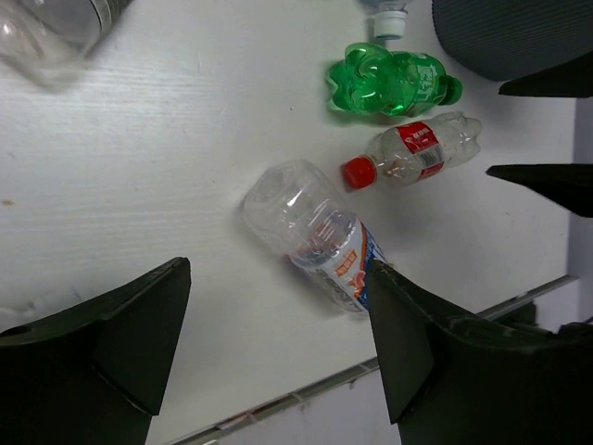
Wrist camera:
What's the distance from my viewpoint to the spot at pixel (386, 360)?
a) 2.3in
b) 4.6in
b)
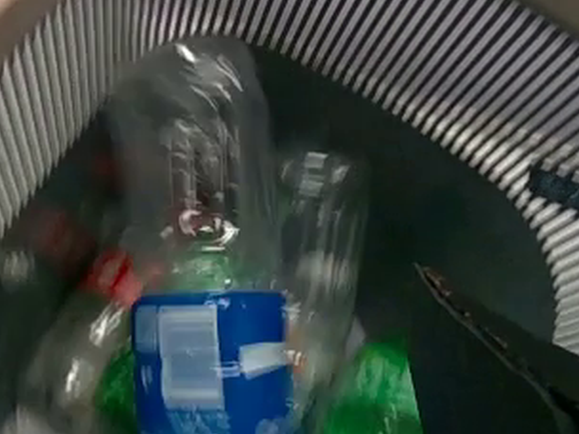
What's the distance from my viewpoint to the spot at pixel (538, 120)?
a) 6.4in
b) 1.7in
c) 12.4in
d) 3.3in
c)
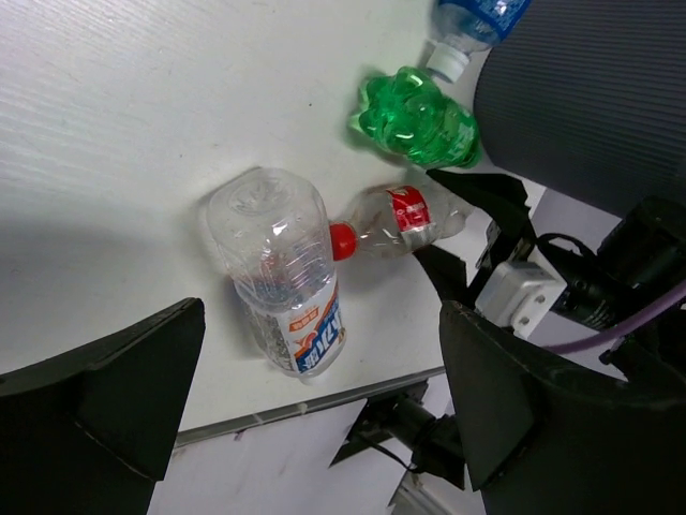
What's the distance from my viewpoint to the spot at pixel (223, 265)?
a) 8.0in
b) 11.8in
b)
